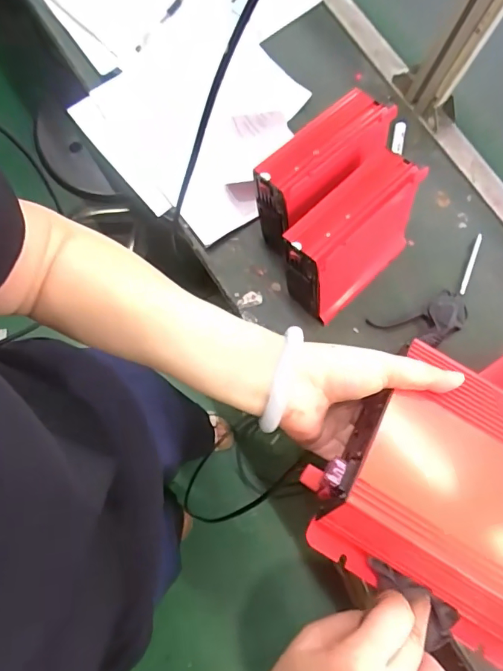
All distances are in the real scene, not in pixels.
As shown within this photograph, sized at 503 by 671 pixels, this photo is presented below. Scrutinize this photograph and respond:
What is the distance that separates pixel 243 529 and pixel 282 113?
980 mm

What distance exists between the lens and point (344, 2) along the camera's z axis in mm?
755

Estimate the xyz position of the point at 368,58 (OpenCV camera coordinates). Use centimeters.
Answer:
(18.2, -43.2, 75.5)

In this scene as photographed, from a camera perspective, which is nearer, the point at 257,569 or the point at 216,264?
the point at 216,264

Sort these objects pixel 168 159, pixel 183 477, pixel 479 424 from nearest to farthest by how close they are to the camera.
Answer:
pixel 479 424
pixel 168 159
pixel 183 477

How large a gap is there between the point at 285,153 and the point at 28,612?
50.0 centimetres

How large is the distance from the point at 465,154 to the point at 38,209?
619 millimetres

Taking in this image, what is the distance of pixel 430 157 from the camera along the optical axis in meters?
0.714

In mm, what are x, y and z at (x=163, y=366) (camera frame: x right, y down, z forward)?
(-62, 22, 340)

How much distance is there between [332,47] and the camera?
2.465 ft

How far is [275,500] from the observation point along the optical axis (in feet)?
4.015

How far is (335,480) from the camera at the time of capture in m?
0.312

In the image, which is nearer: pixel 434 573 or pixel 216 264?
pixel 434 573

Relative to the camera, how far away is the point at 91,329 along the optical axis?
34.2 cm

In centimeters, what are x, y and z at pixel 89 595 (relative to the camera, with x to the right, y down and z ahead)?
(-9.1, 14.6, 27.2)

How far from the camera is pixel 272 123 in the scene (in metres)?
0.703

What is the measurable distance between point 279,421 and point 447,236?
1.597 ft

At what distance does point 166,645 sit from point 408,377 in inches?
46.92

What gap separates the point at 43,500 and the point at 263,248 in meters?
0.522

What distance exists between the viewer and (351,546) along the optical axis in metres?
0.335

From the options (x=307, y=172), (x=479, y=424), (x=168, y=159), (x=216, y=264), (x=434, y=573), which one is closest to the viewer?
(x=434, y=573)

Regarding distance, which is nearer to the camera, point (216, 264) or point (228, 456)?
point (216, 264)

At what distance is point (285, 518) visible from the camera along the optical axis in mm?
1219
